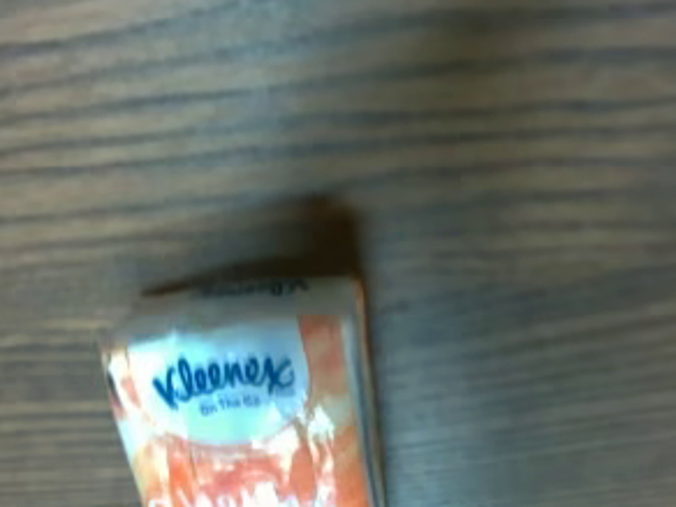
I'd like the distance from the camera to point (239,177). Give it in centimeters. Round it. Use a full sentence. The picture puts point (239,177) at a depth of 16 centimeters.
What distance is point (200,63) from the camera at, in centimeters? Round it. Use a full sentence. From the viewpoint of this photo, point (200,63) is 15 centimeters away.
what is distance between point (577,123) and point (239,177)
Give it in centimeters. Round it. Use a full sentence. distance from point (577,123) to point (239,177) is roughly 7 centimeters
So how far away from us is point (533,10) in this picture, in centimeters? Round it. Use a full sentence. Looking through the camera, point (533,10) is about 14 centimeters away.
Tell me which of point (260,329) and point (577,408) sits nearer to the lens. Use a full sentence. Comparing point (260,329) and point (577,408), the smaller distance from the camera belongs to point (260,329).
What distance separates point (151,332) from the camera, in centimeters? Round it. Use a full sentence. Point (151,332) has a depth from the camera of 15 centimeters.
Compute the depth of point (577,123) in camera coordinates. Give it in centimeters. Round it. Use a full sentence. The camera sees point (577,123) at a depth of 15 centimeters.
